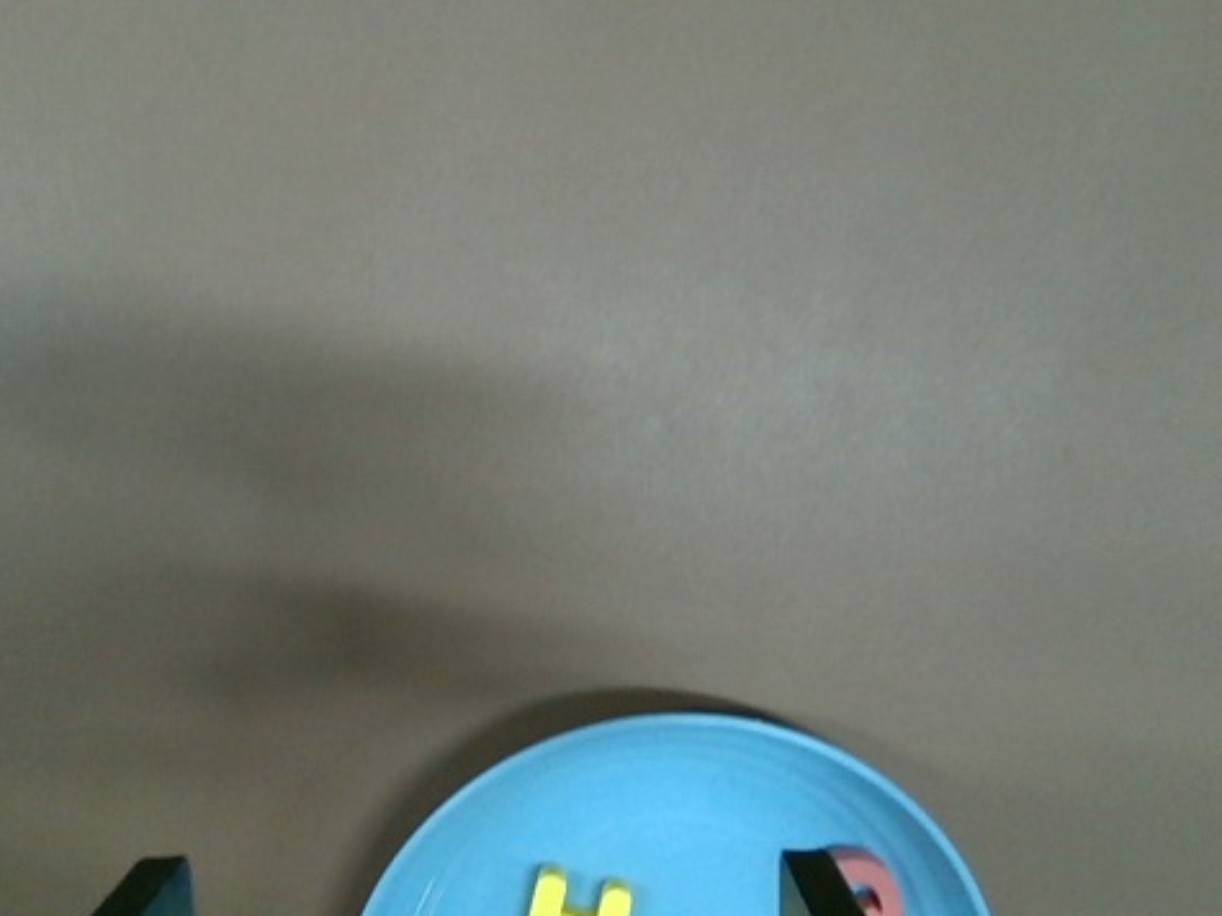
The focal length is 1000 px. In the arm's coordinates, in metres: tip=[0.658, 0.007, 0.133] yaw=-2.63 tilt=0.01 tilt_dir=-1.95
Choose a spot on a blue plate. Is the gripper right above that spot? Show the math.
Blue plate: at (665, 814)
Going straight down, the gripper lands at: (509, 653)
Gap right in the picture ≈ 0.046 m
Gap up in the picture ≈ -0.051 m
Picture right, in the arm's axes = (cos(yaw), sin(yaw)) = (cos(-2.63), sin(-2.63)) = (-0.872, -0.490)
Picture up, in the arm's axes = (-sin(yaw), cos(yaw)) = (0.490, -0.872)
Move = gap right * picture right + gap up * picture up = 0.046 * (-0.872, -0.490) + (-0.051) * (0.490, -0.872) = (-0.065, 0.022) m
Goal = tip + move = (0.658, 0.007) + (-0.065, 0.022) = (0.593, 0.029) m
Distance to move = sqrt((-0.065)^2 + 0.022^2) = 0.069 m
Lined up (within 0.02 m)? 0.069 >= 0.02, so no
